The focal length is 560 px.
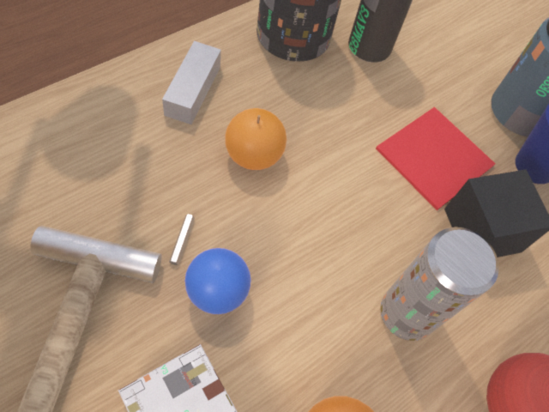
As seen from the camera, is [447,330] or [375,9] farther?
[375,9]

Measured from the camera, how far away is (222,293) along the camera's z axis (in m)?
0.458

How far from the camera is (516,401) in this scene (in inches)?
17.02

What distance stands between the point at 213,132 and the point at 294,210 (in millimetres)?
123

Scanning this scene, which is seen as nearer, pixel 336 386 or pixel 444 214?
pixel 336 386

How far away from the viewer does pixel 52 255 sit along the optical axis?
1.609 feet

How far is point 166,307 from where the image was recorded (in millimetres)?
498

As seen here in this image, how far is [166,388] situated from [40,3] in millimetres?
1701

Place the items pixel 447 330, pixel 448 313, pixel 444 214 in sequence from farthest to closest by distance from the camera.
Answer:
pixel 444 214 > pixel 447 330 > pixel 448 313

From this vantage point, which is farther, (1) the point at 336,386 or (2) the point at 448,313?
(1) the point at 336,386

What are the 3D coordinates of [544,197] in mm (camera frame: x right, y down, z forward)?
(288, -9, 596)

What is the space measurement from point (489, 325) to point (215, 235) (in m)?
0.270

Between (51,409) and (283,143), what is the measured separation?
1.004ft

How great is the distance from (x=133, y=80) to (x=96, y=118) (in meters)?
0.062

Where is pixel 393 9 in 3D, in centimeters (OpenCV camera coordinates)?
(12.4, -20.5, 58.4)

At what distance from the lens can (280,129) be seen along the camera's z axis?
543mm

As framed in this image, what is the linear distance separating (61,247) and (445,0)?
56.0cm

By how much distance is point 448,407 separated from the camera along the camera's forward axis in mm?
484

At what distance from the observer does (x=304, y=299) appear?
516 mm

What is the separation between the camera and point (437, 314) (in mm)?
435

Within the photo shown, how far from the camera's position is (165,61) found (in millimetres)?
629

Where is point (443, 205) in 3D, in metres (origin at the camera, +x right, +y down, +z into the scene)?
(0.174, 0.000, 0.576)

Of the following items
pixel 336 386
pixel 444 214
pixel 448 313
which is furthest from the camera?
pixel 444 214
